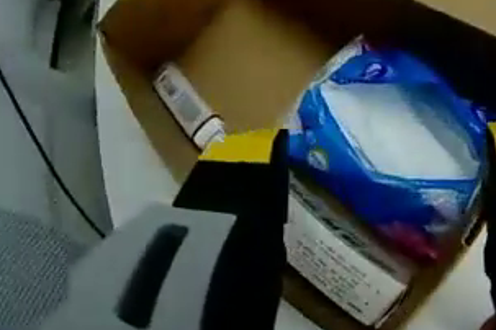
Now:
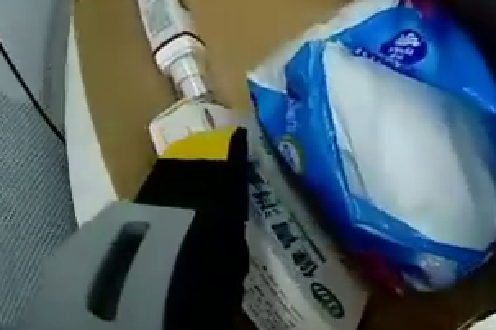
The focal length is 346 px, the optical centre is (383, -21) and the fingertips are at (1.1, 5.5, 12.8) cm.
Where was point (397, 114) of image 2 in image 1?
[379, 113]
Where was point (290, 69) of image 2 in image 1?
[301, 109]
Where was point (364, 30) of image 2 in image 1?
[343, 70]
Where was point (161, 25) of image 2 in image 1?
[192, 115]
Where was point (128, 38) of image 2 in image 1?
[170, 130]
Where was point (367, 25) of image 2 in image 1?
[344, 67]
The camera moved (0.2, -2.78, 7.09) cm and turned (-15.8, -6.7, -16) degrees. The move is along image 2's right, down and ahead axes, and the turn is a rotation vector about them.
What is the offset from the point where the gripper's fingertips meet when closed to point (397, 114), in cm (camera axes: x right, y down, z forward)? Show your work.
Match in image 1: (379, 113)
Lens distortion: small
Without the rotation = (379, 113) rotated by (15.8, 6.7, 16) degrees = (397, 12)
Parallax in y = 12 - 114 = -102 px
Pixels from centre = 12 - (-21) = 33 px
Depth = (focal length · move down - pixels from centre · move ahead) / parallax = (346 · (-2.78) - 33 · 7.09) / (-102) = (-961.88 - 233.97) / (-102) = -1195.85 / (-102) = 11.7 cm
Right of the camera ≈ 0.5 cm
Down from the camera ≈ 4.9 cm
Offset = (right, down, depth) - fingertips = (0.5, 4.9, 11.7) - (1.1, 5.5, 12.8) = (-0.6, -0.6, -1.1) cm
Would closing now pinch that exact spot? yes
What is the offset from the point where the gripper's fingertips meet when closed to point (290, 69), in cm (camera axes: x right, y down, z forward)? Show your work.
Match in image 1: (301, 109)
Lens distortion: large, but it has little effect on this depth
Without the rotation = (301, 109) rotated by (15.8, 6.7, 16) degrees = (328, -12)
Parallax in y = -12 - 69 = -81 px
Pixels from centre = -12 - (-21) = 9 px
Depth = (focal length · move down - pixels from centre · move ahead) / parallax = (346 · (-2.78) - 9 · 7.09) / (-81) = (-961.88 - 63.81) / (-81) = -1025.69 / (-81) = 12.7 cm
Right of the camera ≈ -3.6 cm
Down from the camera ≈ 3.5 cm
Offset = (right, down, depth) - fingertips = (-3.6, 3.5, 12.7) - (1.1, 5.5, 12.8) = (-4.7, -2.0, -0.1) cm
Would closing now pinch that exact spot? no
